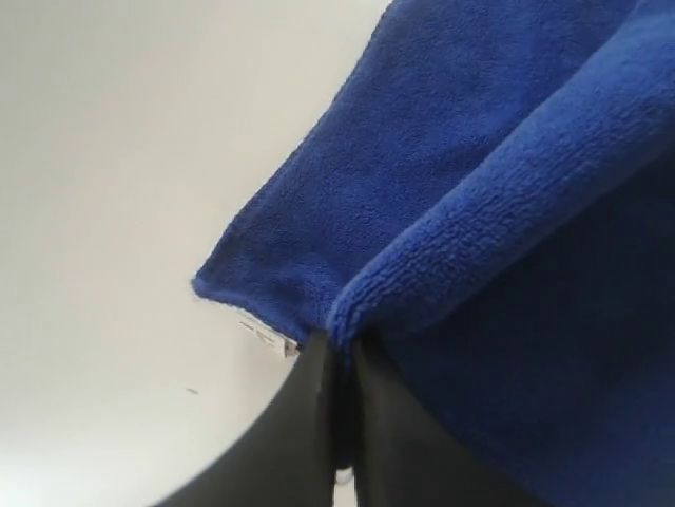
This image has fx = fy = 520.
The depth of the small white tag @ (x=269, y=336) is 0.233 metres.
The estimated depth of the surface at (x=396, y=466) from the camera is 0.067 metres.
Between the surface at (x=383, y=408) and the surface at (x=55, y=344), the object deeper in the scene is the surface at (x=55, y=344).
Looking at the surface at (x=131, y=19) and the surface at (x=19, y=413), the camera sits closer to the surface at (x=19, y=413).
